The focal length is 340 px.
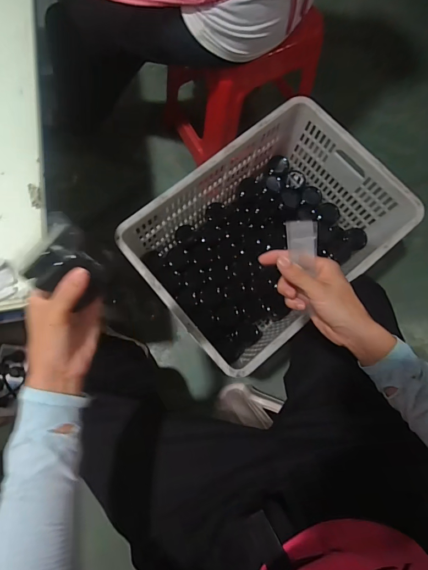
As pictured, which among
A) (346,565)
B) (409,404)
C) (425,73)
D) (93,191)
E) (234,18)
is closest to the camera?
(346,565)

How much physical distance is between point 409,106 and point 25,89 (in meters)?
1.306

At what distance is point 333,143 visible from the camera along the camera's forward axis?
0.833m

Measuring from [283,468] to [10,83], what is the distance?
2.303 feet

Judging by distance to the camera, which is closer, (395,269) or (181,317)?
(181,317)

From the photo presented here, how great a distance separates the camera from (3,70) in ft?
1.663

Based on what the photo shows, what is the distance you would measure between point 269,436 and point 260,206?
666 millimetres

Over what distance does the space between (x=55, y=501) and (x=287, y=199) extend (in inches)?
35.33

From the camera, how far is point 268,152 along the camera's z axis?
958 mm

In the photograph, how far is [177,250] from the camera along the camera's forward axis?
95.3 centimetres

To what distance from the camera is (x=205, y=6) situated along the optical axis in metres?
0.571

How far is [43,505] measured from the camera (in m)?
0.297

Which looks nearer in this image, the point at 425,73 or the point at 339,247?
the point at 339,247

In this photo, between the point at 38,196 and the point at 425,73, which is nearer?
the point at 38,196

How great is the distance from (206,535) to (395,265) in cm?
103.7

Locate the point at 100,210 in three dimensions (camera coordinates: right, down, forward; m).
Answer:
(-0.383, -0.256, 1.120)

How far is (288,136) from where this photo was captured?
3.046ft

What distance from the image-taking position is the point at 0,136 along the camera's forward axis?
0.489 metres

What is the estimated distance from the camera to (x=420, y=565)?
258 mm

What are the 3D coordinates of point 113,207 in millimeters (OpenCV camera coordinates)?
(-350, -270, 1148)

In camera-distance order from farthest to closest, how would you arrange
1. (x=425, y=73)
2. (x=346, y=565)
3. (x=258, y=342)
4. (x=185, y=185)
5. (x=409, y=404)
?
(x=425, y=73) > (x=258, y=342) > (x=185, y=185) > (x=409, y=404) > (x=346, y=565)

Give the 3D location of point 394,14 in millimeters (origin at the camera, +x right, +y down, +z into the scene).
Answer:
(641, -968, 1180)

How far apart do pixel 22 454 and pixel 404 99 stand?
5.027ft
